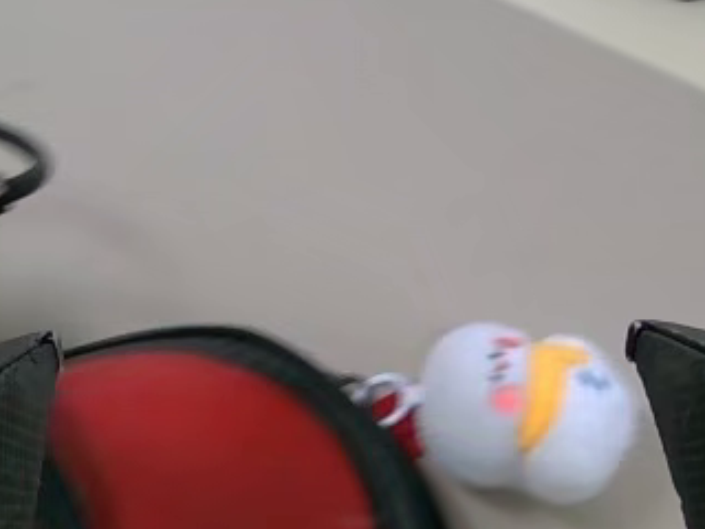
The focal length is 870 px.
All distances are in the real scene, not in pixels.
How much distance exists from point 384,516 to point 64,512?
3.73 inches

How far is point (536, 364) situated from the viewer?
271mm

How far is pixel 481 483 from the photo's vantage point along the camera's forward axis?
0.935 ft

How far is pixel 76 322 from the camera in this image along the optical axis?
13.30 inches

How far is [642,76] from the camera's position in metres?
0.55

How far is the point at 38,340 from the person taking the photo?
0.317ft

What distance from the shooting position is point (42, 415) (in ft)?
0.31

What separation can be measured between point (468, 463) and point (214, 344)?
9.9 cm

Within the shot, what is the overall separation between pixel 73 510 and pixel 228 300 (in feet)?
0.45

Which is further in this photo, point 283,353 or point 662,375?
point 283,353

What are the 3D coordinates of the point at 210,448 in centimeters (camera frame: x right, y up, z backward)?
(-4.6, -6.0, -27.7)

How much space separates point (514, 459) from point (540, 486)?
1.2 centimetres

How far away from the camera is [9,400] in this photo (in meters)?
0.08

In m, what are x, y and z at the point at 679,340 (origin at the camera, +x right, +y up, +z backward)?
(0.035, -0.008, -0.099)

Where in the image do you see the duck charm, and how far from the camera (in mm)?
(529, 404), 265 mm

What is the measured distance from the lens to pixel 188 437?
27.9 cm
